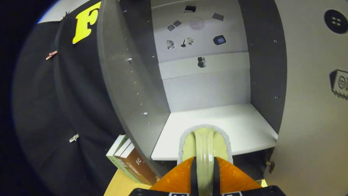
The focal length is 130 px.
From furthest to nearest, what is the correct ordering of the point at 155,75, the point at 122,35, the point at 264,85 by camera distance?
the point at 155,75 → the point at 264,85 → the point at 122,35

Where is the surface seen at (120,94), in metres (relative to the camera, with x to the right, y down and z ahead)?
(-0.100, -0.008, 0.233)

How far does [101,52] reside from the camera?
182mm

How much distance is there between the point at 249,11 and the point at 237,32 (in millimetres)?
120

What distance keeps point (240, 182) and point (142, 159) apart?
1.200 feet

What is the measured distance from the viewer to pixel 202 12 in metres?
0.402

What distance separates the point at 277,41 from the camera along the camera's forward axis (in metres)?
0.205

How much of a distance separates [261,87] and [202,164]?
379 millimetres

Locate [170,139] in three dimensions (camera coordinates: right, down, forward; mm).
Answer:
(-14, 133, 361)

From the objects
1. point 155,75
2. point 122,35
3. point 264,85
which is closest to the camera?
point 122,35

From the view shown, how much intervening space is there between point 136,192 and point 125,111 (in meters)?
0.188

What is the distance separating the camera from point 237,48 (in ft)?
1.415

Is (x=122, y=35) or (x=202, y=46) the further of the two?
(x=202, y=46)

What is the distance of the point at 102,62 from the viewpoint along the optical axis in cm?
18.8

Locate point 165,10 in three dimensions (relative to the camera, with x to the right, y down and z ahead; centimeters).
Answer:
(-6.1, -39.7, 42.2)

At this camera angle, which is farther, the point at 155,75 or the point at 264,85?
the point at 155,75

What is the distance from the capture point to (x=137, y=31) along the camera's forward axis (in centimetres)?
32.5

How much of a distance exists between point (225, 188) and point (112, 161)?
16.64 inches

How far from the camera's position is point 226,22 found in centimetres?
40.0

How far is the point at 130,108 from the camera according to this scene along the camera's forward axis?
26.2 cm

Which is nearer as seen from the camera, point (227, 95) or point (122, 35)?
point (122, 35)

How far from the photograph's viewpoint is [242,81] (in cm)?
47.9

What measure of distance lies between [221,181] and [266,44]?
1.214 feet
